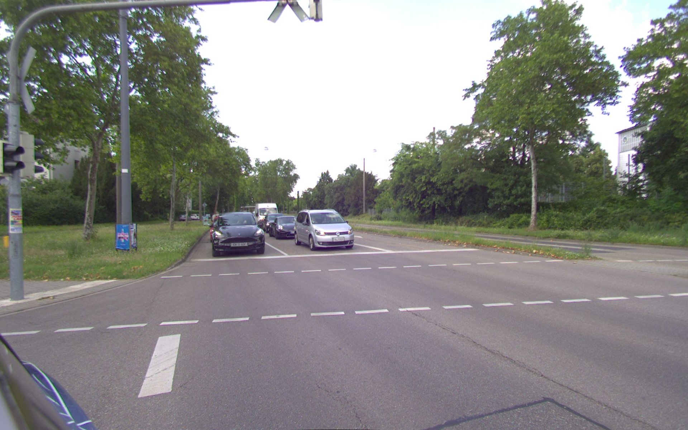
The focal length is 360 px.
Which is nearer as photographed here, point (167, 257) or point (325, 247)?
point (167, 257)

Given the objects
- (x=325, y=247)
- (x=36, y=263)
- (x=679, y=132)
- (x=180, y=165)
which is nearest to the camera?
(x=36, y=263)

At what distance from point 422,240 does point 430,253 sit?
4.77m

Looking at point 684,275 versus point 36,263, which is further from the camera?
point 36,263

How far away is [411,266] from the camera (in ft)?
32.1

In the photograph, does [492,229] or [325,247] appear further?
[492,229]

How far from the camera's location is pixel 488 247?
13382mm

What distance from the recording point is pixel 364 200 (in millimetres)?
66599

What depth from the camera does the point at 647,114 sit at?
1818 cm

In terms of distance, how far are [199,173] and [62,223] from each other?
15.5m

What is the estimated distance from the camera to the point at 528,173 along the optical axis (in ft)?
94.0

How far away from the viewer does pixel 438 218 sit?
3711 centimetres

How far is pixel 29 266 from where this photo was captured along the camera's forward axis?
9.71 metres

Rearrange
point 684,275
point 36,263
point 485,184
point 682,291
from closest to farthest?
point 682,291 < point 684,275 < point 36,263 < point 485,184

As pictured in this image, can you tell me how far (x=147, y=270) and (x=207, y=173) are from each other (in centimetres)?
3815

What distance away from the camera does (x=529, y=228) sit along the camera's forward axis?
24520 millimetres

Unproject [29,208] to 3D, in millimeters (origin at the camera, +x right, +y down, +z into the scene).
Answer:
(-30977, -519, 35827)

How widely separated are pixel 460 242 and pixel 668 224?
16.6m

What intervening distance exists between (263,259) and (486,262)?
7106 mm

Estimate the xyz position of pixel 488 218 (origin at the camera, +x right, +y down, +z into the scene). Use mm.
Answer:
(13194, 371, 31414)

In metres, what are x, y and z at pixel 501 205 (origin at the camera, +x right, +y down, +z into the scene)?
(13.41, -0.65, 29.44)

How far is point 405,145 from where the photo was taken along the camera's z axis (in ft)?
121

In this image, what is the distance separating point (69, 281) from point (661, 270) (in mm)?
14119
